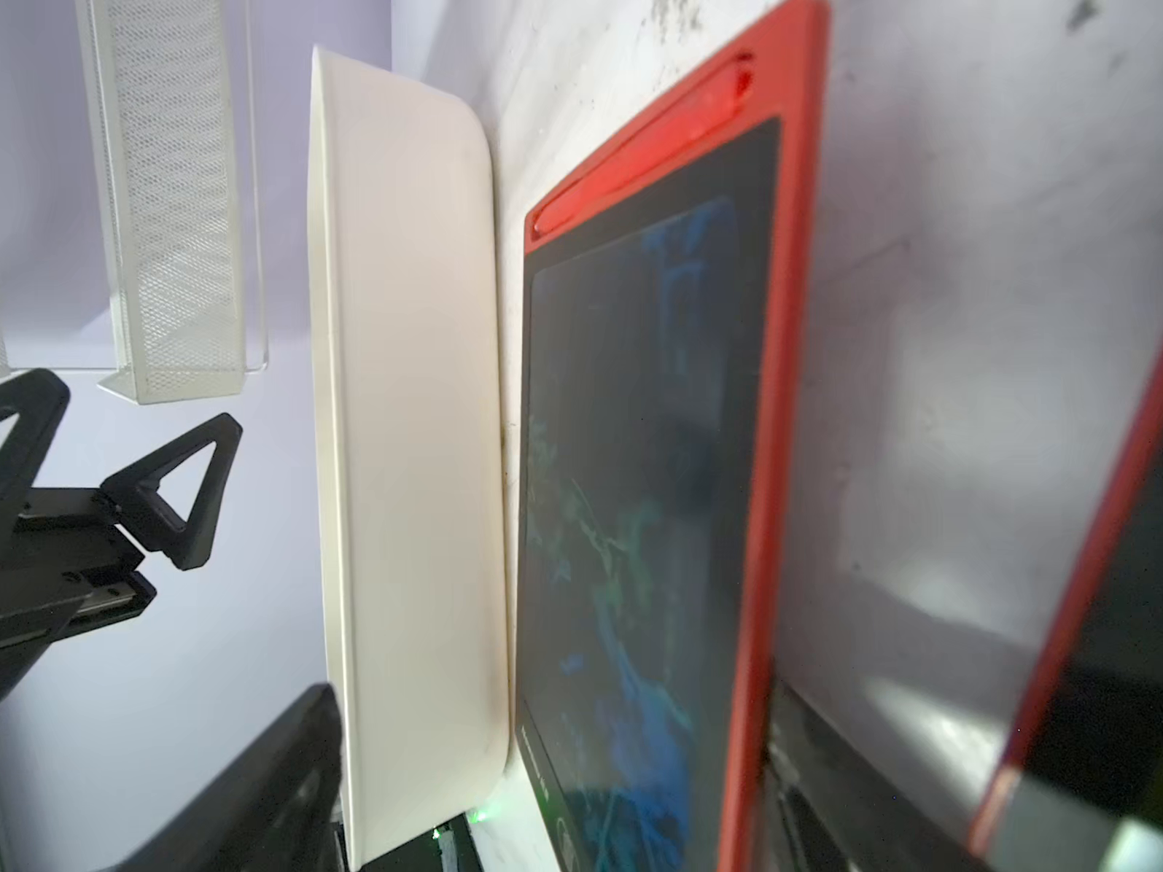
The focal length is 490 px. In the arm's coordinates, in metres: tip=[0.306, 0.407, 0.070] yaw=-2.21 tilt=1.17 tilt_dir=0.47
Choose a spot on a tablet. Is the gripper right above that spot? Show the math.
Tablet: at (666, 241)
Where the gripper would land: (673, 671)
Error right in the image ≈ 0.000 m
Error up in the image ≈ 0.087 m
Image right, in the arm's axes = (cos(yaw), sin(yaw)) = (cos(-2.21), sin(-2.21)) = (-0.597, -0.803)
Image up, in the arm's axes = (-sin(yaw), cos(yaw)) = (0.803, -0.597)
Move = error right × image right + error up × image up = 0.000 × (-0.597, -0.803) + 0.087 × (0.803, -0.597) = (0.070, -0.052) m
Target = tip + move = (0.306, 0.407) + (0.070, -0.052) = (0.376, 0.355) m
Distance to move = √(0.070² + (-0.052)²) = 0.087 m
Lined up (within 0.02 m)? 0.087 ≥ 0.02, so no
